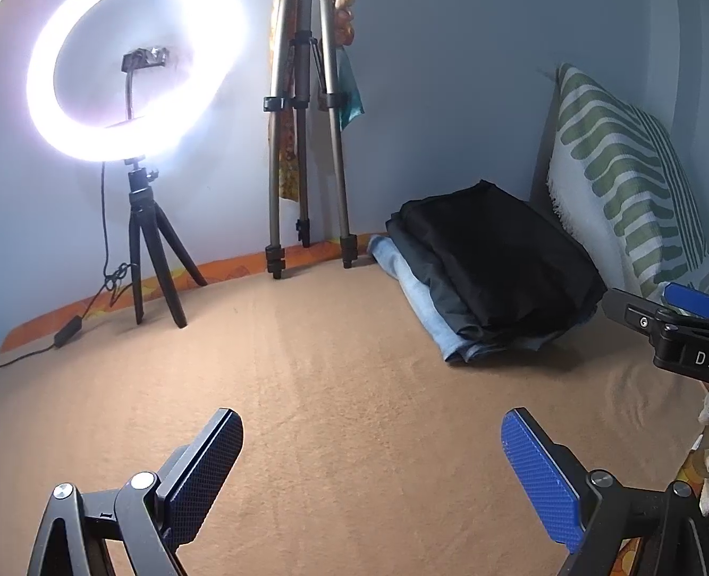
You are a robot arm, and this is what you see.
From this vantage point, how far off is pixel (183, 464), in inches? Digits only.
2.7
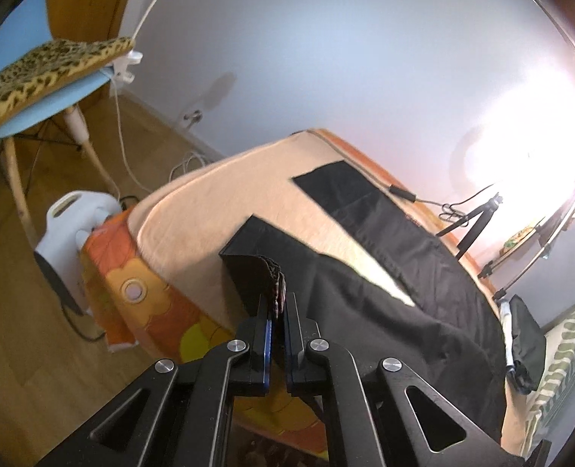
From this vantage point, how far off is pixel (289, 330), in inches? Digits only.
3.5
